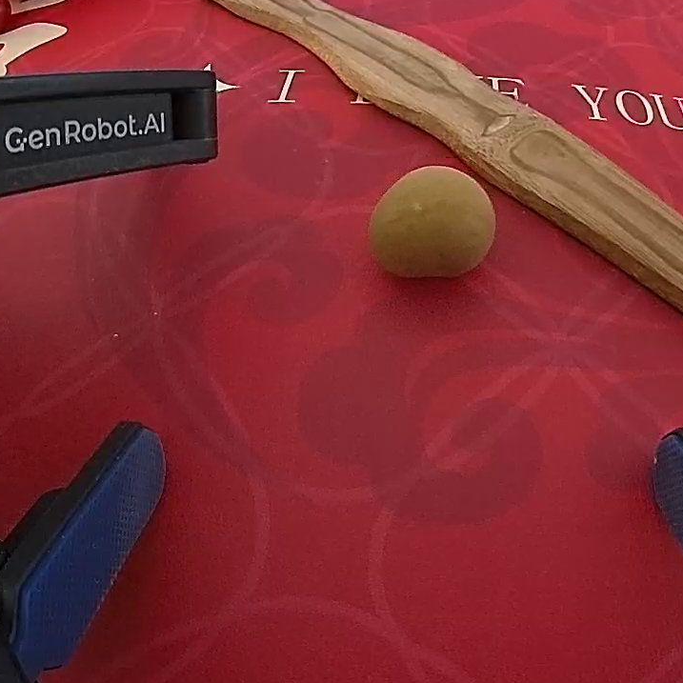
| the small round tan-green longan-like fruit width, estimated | 3 cm |
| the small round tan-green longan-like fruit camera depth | 12 cm |
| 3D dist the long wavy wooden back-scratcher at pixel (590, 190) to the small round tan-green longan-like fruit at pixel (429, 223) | 5 cm |
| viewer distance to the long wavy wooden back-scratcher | 14 cm |
